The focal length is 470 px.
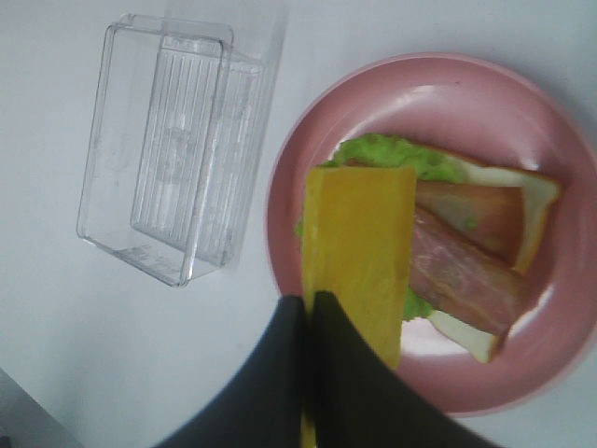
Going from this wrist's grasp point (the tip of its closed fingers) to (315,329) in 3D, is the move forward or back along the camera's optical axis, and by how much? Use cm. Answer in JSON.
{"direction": "back", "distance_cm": 2.1}

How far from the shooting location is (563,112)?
0.232 m

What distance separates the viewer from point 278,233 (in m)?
0.325

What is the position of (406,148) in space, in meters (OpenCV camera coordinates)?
(0.064, -0.034, 0.276)

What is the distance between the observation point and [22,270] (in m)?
0.548

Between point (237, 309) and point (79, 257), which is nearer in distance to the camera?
point (237, 309)

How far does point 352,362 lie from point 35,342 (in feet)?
1.844

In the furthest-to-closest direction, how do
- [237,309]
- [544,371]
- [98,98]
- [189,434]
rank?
[98,98] → [237,309] → [544,371] → [189,434]

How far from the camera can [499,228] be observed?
24.4 cm

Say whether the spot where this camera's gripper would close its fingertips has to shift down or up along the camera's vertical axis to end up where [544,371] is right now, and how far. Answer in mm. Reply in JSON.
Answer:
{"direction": "down", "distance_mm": 52}

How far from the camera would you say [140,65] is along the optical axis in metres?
0.428

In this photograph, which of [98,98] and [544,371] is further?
[98,98]

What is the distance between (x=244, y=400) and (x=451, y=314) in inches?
8.37

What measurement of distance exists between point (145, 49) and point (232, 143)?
0.432 feet

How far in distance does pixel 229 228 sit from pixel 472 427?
0.732ft

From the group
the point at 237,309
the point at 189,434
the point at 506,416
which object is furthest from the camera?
the point at 237,309

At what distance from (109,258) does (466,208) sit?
1.162ft

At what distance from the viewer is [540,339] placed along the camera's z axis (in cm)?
25.5

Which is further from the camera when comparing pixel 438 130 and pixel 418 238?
pixel 438 130

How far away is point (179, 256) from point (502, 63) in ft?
0.936

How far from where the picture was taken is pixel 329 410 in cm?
7.7

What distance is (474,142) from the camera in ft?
0.915

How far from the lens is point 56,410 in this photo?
0.519 meters

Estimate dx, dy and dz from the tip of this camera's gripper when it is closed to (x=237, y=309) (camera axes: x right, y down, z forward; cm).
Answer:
(-5.0, 5.3, 26.2)

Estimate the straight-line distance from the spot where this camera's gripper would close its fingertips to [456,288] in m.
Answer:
0.161

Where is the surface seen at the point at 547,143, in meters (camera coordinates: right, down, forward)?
(0.134, -0.034, 0.253)

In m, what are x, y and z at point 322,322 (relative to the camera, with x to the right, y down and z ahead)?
(0.005, 0.025, 0.100)
